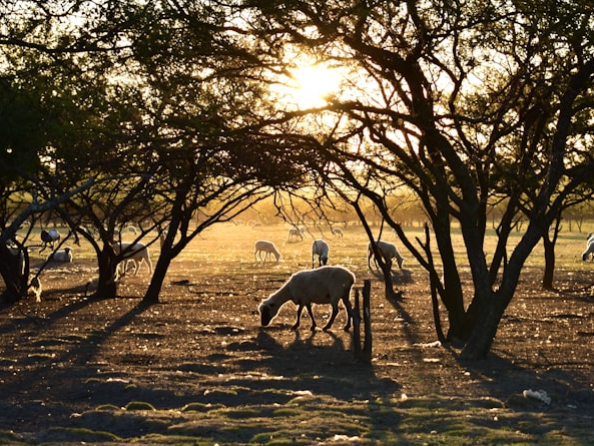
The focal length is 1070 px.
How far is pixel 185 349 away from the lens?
20.4 meters

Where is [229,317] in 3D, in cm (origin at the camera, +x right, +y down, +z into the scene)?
(-166, 234, 2671)

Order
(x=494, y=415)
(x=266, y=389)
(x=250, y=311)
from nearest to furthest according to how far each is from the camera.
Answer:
(x=494, y=415) → (x=266, y=389) → (x=250, y=311)

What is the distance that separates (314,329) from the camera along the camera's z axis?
23304 mm

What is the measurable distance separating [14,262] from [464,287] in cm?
1634

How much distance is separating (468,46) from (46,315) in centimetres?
1387

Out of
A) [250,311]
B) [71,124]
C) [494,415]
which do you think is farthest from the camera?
[250,311]

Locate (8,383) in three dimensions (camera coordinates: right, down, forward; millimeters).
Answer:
(-4128, 2300, 15617)

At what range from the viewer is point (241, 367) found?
17903 millimetres

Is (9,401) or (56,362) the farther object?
(56,362)

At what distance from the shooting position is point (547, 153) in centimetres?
2109

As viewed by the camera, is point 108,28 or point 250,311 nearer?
point 108,28

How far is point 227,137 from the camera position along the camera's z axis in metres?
17.8

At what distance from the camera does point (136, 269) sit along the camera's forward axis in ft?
150

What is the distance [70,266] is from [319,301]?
29.6m

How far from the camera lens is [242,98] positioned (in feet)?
61.7

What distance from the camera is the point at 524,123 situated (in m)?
20.6

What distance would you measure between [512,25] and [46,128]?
8114 mm

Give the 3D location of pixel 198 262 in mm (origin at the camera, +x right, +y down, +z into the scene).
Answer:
(-5013, 2003, 55237)

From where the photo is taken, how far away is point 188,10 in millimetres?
17375

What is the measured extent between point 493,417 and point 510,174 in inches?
251

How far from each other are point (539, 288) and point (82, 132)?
79.1 feet
